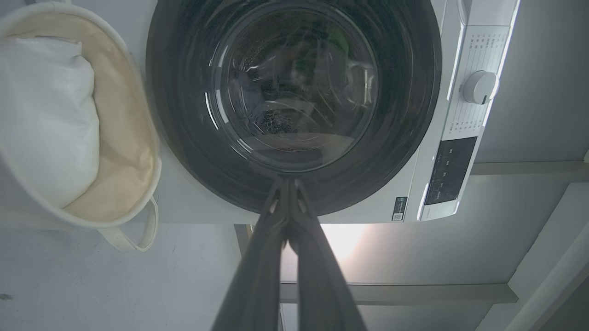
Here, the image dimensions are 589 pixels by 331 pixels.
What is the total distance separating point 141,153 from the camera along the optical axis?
0.440m

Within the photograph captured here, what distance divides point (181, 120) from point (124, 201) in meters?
0.165

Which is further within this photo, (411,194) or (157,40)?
(411,194)

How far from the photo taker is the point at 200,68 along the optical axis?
39.5cm

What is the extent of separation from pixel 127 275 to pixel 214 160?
18.80 inches

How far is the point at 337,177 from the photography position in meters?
0.458

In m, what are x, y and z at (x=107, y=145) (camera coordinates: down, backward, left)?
(-0.030, -0.444, 0.368)

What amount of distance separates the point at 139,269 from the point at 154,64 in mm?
616

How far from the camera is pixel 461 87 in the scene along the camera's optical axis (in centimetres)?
38.2

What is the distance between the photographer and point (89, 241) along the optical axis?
0.516 meters

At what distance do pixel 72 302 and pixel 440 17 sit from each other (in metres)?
0.889

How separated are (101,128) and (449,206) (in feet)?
2.441

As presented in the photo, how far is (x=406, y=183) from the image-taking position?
474 millimetres

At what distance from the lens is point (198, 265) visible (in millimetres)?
1024

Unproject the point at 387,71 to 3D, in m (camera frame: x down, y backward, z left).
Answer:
(-0.147, -0.375, -0.157)

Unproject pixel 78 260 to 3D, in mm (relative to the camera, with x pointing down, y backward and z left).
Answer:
(225, -487, 478)

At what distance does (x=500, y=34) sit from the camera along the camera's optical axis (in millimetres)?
336

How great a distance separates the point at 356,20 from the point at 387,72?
0.097m

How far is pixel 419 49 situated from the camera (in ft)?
1.091
